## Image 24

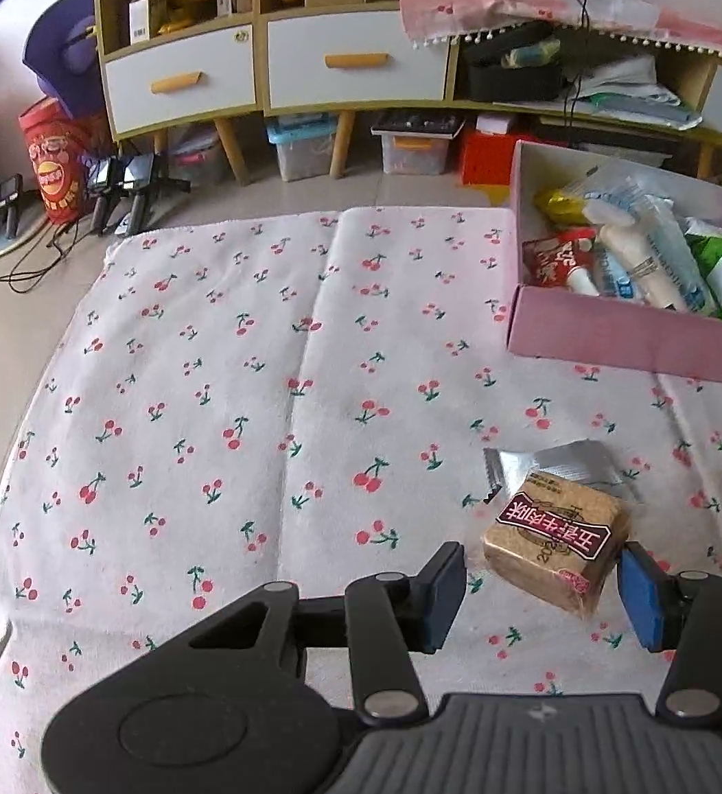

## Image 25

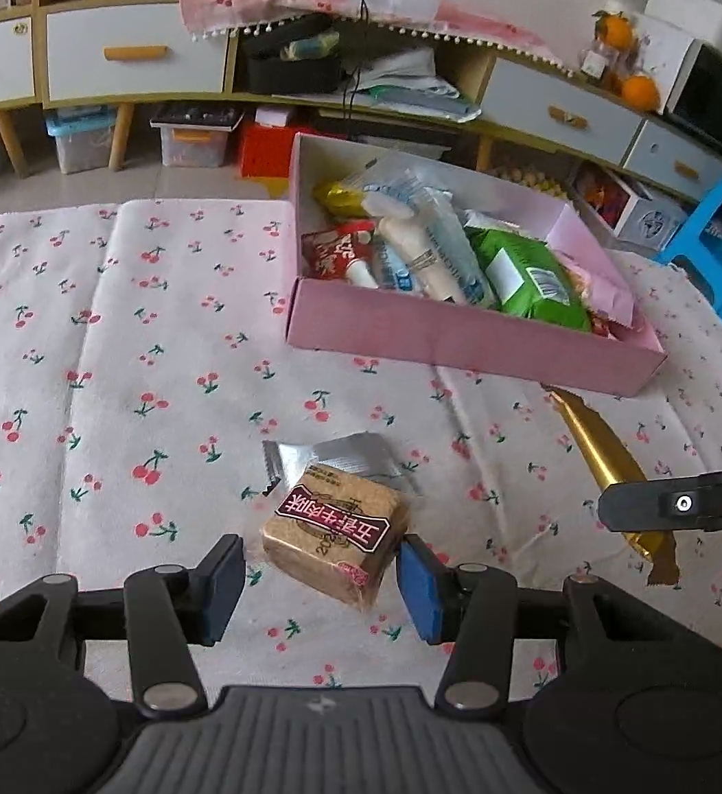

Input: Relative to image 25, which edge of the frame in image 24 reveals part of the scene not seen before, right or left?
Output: left
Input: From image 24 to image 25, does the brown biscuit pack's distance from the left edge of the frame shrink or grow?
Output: shrink
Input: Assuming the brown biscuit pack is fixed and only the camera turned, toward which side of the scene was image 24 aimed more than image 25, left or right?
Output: left
